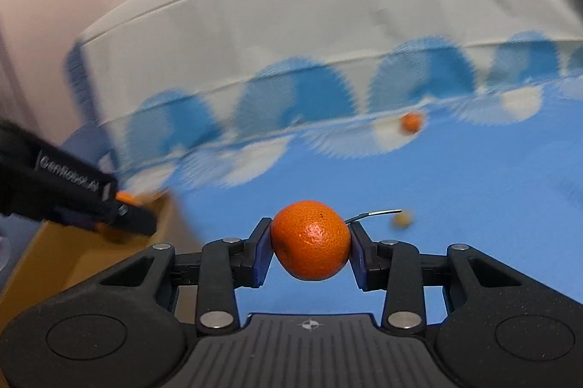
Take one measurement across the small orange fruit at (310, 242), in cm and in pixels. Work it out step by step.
True size ≈ 3.3 cm
Opposite edges: (310, 200), (310, 280)
Size in pixels = 280 − 200 = 80 px
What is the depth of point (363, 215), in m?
0.456
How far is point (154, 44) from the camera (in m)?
0.634
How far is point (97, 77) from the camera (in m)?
0.653
